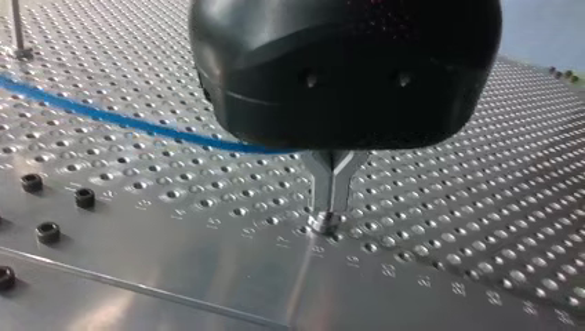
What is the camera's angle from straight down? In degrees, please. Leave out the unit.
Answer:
59
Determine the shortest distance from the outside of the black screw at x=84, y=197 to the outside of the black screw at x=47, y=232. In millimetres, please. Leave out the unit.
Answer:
19
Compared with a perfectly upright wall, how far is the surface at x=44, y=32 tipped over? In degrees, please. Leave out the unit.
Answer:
90
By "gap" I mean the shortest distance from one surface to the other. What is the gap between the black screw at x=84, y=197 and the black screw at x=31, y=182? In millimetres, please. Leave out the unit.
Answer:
21
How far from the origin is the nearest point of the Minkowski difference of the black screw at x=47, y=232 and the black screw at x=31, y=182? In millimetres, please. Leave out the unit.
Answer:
30
